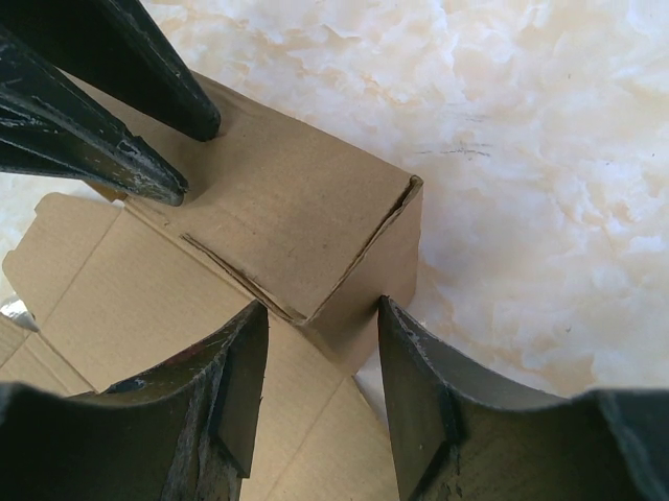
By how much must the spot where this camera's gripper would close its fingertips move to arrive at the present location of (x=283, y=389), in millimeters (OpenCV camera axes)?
(-20, 45, 46)

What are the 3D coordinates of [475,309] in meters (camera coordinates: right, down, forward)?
(0.064, 0.025, 0.185)

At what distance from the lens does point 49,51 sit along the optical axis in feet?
0.39

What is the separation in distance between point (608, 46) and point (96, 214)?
29.5 centimetres

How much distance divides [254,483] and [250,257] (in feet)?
0.42

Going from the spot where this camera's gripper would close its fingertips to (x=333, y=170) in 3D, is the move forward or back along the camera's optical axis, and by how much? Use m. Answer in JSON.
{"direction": "back", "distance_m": 0.029}

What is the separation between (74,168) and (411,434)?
11.5 centimetres

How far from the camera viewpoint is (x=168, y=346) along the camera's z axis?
21.9 cm

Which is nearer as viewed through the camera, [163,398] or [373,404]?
[163,398]

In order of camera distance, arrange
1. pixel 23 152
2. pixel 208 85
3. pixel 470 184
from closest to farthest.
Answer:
pixel 23 152
pixel 208 85
pixel 470 184

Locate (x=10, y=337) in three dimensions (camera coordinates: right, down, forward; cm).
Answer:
(-19.5, 5.0, 24.4)

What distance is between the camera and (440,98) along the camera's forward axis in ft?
0.70

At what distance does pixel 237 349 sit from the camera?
0.332ft

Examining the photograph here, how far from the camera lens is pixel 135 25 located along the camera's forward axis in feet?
0.34

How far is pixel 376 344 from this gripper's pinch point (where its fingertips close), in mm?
50

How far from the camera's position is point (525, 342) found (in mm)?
176

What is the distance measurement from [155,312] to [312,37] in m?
0.19

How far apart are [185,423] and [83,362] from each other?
0.21m

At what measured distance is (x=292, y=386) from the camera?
0.639 feet

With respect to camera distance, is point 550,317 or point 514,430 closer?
point 514,430

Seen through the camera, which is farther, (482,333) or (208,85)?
(482,333)

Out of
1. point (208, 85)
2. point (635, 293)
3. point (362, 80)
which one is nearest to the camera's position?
point (208, 85)

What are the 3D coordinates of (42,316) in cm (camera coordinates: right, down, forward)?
(-17.4, 3.7, 24.1)

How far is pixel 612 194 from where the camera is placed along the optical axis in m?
0.18

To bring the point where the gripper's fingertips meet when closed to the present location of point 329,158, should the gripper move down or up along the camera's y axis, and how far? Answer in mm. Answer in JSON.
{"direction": "up", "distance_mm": 49}

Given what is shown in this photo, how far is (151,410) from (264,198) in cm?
7.8

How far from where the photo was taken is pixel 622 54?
195 millimetres
